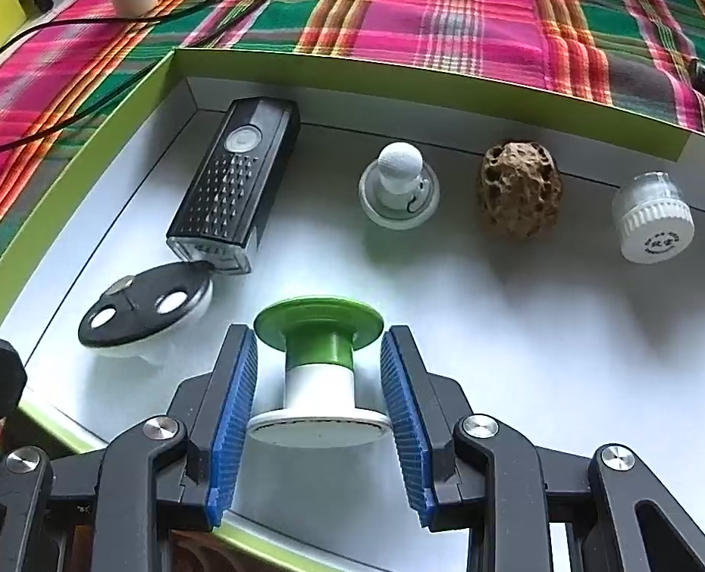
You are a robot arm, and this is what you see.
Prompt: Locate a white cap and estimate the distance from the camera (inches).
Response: [653, 219], 4.6 inches

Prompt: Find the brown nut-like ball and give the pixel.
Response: [522, 187]

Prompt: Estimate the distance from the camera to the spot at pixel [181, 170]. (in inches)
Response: 6.9 inches

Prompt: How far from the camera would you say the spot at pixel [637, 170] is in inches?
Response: 5.6 inches

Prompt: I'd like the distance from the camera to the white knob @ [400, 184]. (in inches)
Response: 5.3 inches

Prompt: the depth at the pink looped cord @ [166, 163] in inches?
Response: pink looped cord not visible

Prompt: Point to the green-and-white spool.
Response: [319, 372]

